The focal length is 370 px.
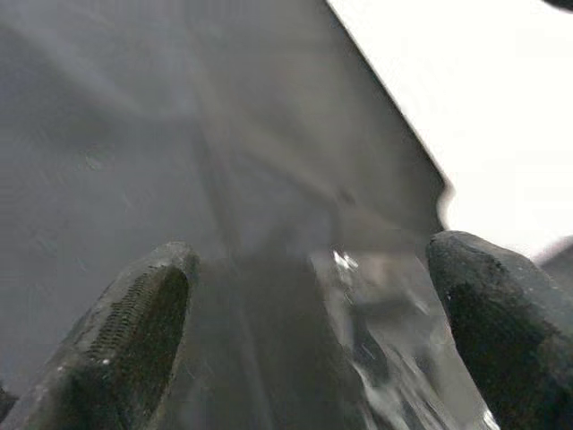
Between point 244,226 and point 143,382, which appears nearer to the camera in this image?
point 143,382

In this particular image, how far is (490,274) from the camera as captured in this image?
74mm

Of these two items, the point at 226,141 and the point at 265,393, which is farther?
the point at 226,141

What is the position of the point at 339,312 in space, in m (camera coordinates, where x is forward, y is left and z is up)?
(0.157, -0.021, -0.041)

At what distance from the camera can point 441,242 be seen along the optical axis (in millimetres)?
92

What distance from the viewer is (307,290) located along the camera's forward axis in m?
0.160

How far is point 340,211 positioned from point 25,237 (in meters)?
0.142

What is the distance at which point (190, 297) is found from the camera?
92mm

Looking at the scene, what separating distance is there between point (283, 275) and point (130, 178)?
0.291 feet

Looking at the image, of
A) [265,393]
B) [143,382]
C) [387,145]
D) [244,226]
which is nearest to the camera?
[143,382]

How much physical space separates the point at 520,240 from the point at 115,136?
215mm

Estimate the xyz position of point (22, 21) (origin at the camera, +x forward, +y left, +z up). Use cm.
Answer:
(23.3, 17.2, 12.5)

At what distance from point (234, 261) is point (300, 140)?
9.4 cm

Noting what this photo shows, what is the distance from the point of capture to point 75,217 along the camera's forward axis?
0.521ft

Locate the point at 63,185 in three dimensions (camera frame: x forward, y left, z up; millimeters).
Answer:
(168, 105, 14)

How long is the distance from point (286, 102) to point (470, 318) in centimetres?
19.5

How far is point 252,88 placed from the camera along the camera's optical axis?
24.5cm

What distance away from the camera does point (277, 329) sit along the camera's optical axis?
5.78 inches

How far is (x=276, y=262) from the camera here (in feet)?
0.543

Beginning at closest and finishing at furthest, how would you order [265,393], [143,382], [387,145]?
[143,382] < [265,393] < [387,145]

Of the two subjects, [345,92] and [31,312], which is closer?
[31,312]

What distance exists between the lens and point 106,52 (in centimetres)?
23.5

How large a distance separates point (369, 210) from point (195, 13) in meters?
0.218
